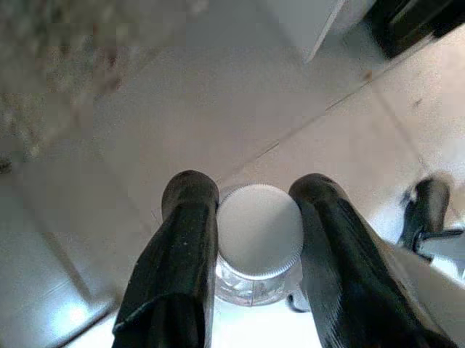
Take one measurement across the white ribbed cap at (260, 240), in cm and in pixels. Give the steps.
Real size ≈ 2.8 cm
Opposite edges: (257, 184), (263, 279)
Size in the image = √((263 - 257)² + (279 - 184)²) = 95 px
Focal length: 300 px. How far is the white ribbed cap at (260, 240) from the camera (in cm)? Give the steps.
Depth = focal length · real size / size in the image = 300 · 2.8 / 95 = 8.8 cm
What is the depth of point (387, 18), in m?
0.529
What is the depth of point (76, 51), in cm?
70.3
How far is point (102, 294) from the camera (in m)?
0.734
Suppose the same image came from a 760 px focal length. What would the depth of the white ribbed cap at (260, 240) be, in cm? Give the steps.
Depth = focal length · real size / size in the image = 760 · 2.8 / 95 = 22.4 cm
